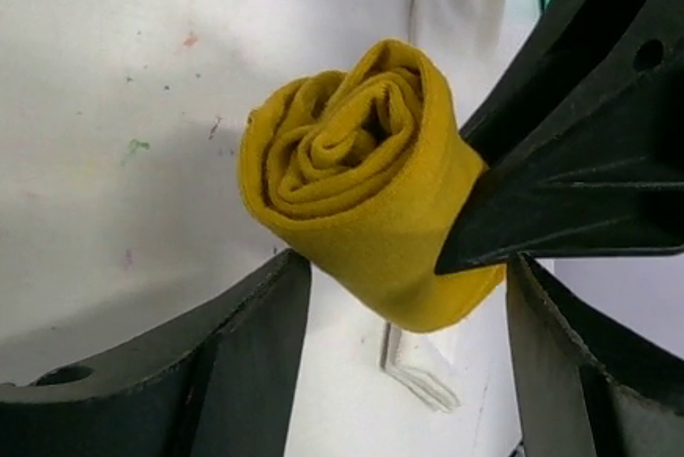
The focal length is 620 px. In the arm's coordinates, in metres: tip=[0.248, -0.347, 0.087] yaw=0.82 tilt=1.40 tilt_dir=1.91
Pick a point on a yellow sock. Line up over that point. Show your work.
Yellow sock: pixel (358, 168)
Going straight down, the gripper lands at: (170, 264)
Gap right in the picture ≈ -0.033 m, ignoring height (the point only appears right of the landing spot because of the viewpoint)
Gap up in the picture ≈ 0.016 m
Picture right, in the arm's axes = (cos(yaw), sin(yaw)) = (cos(0.82), sin(0.82)) = (0.682, 0.731)
Picture up, in the arm's axes = (-sin(yaw), cos(yaw)) = (-0.731, 0.682)
Move = gap right × picture right + gap up × picture up = -0.033 × (0.682, 0.731) + 0.016 × (-0.731, 0.682) = (-0.034, -0.013) m
Target = tip + move = (0.248, -0.347) + (-0.034, -0.013) = (0.214, -0.360) m
Distance to move = √((-0.034)² + (-0.013)²) = 0.036 m
Lined up before moving (within 0.02 m)? 0.036 ≥ 0.02, so no
